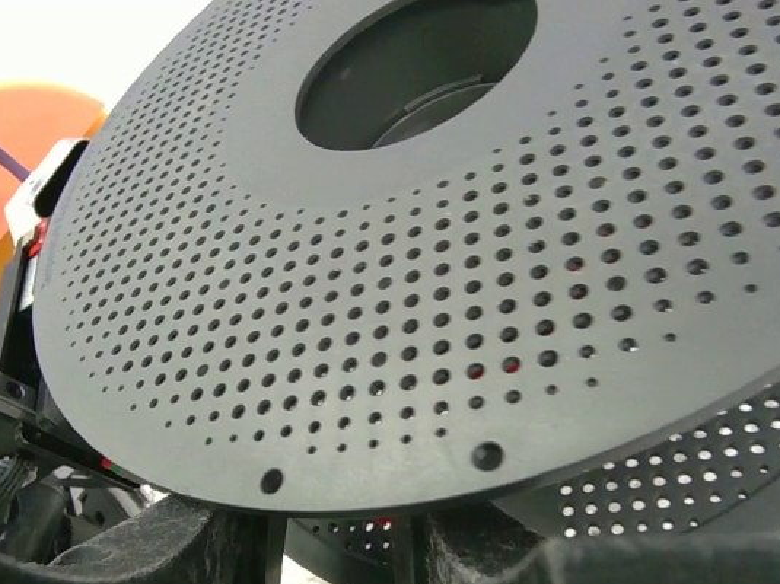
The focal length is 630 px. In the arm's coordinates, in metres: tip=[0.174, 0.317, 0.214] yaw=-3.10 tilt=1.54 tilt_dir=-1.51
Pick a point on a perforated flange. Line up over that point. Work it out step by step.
Perforated flange: at (357, 331)
Where the gripper would land: (337, 433)
Error right in the image ~ 0.035 m
Error up in the image ~ -0.017 m, ignoring height (the point only appears above the landing spot because of the viewpoint)
Image right, in the arm's axes = (cos(yaw), sin(yaw)) = (cos(-3.10), sin(-3.10)) = (-0.999, -0.042)
Image up, in the arm's axes = (-sin(yaw), cos(yaw)) = (0.042, -0.999)
Move = error right * image right + error up * image up = 0.035 * (-0.999, -0.042) + (-0.017) * (0.042, -0.999) = (-0.036, 0.016) m
New position = tip + move = (0.174, 0.317) + (-0.036, 0.016) = (0.138, 0.333) m
Length of the move = sqrt((-0.036)**2 + 0.016**2) = 0.039 m
Lined up to begin with (within 0.02 m)? 0.039 >= 0.02, so no
